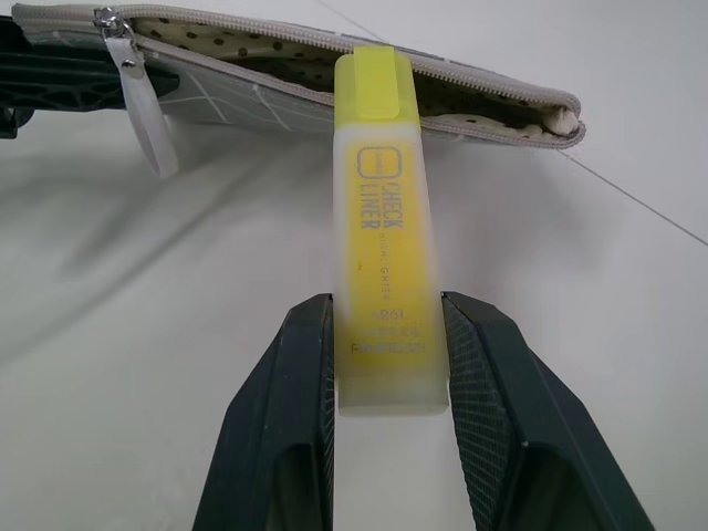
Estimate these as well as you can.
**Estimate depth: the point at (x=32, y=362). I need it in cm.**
around 17.1 cm

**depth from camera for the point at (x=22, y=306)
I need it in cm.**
around 18.5 cm

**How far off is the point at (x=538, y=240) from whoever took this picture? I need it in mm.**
around 222 mm

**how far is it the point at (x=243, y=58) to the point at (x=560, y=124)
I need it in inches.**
around 5.1 in

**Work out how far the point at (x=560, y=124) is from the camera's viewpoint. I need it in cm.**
around 18.0 cm

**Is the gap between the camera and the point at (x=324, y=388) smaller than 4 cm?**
no

